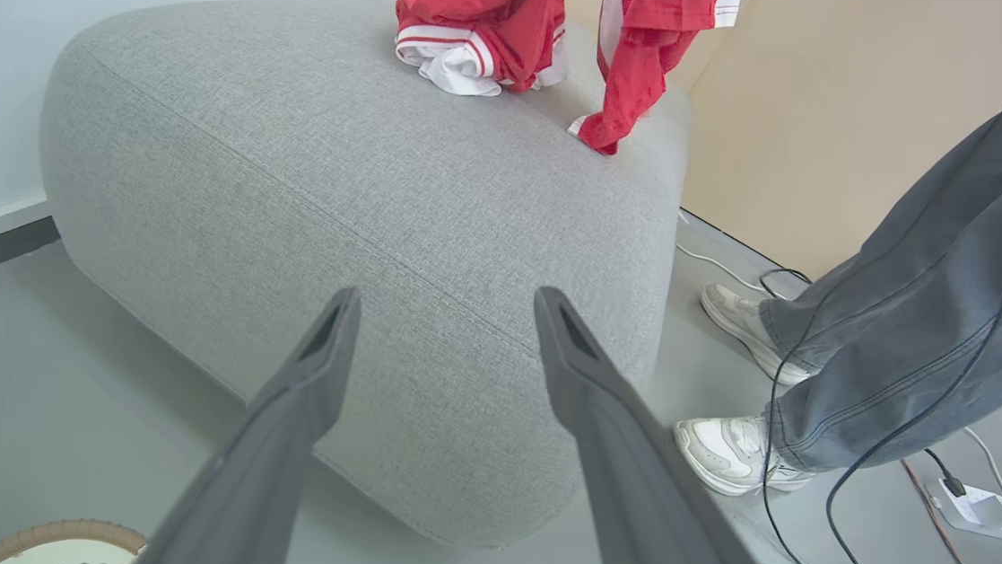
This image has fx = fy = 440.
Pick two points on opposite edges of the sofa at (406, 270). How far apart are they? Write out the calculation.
True size ≈ 54.1 cm
Endpoints: (54, 217), (664, 309)
Apparent size = √((664 - 54)² + (309 - 217)²) = 617 px
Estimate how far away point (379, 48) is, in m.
0.419
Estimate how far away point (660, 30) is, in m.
0.357
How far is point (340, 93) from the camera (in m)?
0.343
